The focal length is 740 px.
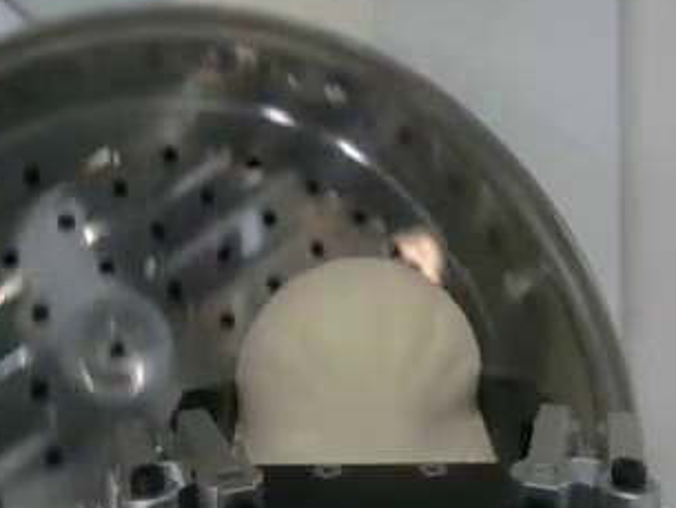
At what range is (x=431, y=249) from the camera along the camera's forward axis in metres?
0.317

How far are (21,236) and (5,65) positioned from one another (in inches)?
3.14

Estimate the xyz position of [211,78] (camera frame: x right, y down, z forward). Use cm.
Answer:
(-4.9, -6.8, 28.4)

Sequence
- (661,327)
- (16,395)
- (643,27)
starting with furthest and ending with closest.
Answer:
(643,27), (661,327), (16,395)

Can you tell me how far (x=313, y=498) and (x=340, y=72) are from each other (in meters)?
0.160

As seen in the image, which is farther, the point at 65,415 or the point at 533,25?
the point at 533,25

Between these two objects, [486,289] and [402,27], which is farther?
[402,27]

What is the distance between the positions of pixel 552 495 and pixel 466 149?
150mm

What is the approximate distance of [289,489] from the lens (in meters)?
0.159

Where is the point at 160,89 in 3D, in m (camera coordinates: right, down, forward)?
(-0.072, -0.066, 0.294)

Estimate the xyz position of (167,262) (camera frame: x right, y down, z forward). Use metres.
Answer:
(-0.069, 0.003, 0.295)

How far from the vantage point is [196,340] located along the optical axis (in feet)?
0.961

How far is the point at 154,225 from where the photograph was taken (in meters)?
0.295

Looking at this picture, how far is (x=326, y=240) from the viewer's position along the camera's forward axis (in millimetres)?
321

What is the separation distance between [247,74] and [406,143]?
0.222 feet

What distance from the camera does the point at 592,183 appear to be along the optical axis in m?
0.524

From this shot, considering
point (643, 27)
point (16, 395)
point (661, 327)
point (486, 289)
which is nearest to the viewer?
point (16, 395)

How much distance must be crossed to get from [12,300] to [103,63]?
0.313ft

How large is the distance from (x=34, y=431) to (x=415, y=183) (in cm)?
17.5

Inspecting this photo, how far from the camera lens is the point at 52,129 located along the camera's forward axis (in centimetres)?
28.6

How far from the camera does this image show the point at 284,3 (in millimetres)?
274

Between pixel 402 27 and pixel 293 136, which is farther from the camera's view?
pixel 402 27

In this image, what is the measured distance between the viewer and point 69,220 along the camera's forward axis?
11.21 inches
